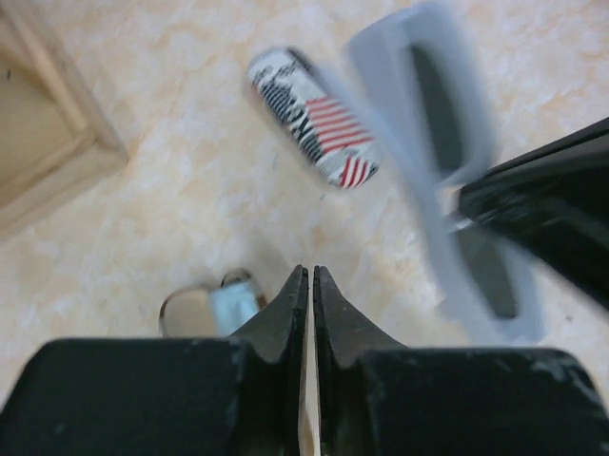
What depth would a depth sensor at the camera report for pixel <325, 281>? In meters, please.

Roughly 0.127 metres

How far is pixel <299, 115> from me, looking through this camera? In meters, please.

Roughly 0.330 metres

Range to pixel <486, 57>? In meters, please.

Roughly 0.382 metres

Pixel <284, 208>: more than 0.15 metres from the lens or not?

Yes

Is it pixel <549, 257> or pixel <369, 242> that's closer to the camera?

Pixel <549, 257>

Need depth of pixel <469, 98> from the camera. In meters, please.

Roughly 0.118 metres

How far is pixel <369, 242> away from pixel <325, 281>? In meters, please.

Roughly 0.226 metres

